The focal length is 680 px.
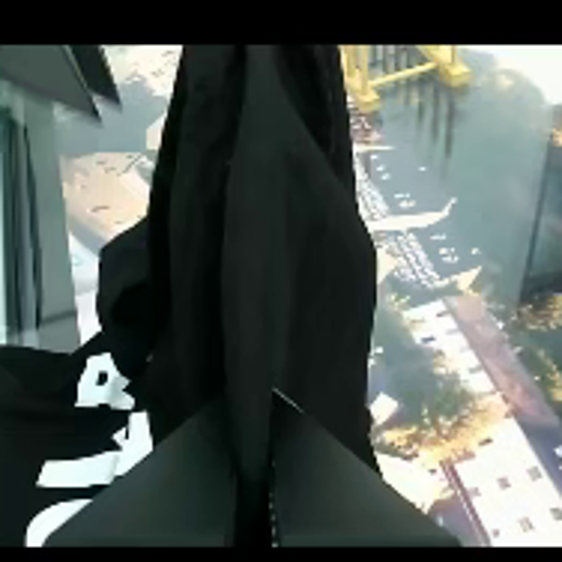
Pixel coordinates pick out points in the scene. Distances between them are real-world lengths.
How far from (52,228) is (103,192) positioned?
0.069 metres

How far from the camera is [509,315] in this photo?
53.5cm

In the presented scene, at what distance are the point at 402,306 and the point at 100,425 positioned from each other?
25.4 centimetres

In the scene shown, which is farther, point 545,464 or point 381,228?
point 381,228

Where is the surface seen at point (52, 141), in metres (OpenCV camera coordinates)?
(-0.277, -0.168, 0.832)

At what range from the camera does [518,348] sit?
1.677ft

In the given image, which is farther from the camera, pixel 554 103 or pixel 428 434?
pixel 554 103

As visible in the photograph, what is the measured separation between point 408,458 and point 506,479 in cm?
6.2

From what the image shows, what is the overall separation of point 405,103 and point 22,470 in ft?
1.815

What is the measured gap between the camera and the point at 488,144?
27.42 inches

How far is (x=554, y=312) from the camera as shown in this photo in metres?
0.532

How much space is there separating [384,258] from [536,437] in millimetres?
204

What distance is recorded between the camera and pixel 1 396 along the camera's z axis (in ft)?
1.623

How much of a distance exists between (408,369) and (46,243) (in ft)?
1.279

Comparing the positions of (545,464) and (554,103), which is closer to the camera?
(545,464)

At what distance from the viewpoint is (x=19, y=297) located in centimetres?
63.3

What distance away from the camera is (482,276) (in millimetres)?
569

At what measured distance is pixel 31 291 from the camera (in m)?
0.638

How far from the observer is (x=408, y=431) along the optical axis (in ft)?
1.546

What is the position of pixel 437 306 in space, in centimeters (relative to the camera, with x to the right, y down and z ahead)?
(12.5, 2.1, 55.2)

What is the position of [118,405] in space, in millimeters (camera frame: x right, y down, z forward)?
(-117, 89, 481)
